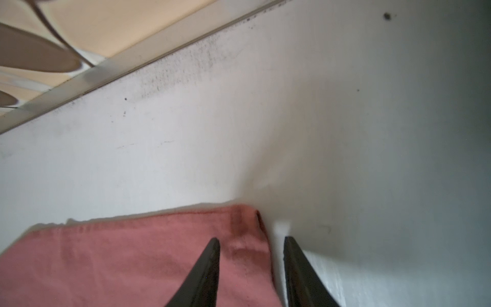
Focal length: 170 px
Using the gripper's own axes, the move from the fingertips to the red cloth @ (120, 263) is 4.3 inches left, 2.3 inches down and 1.1 inches forward.
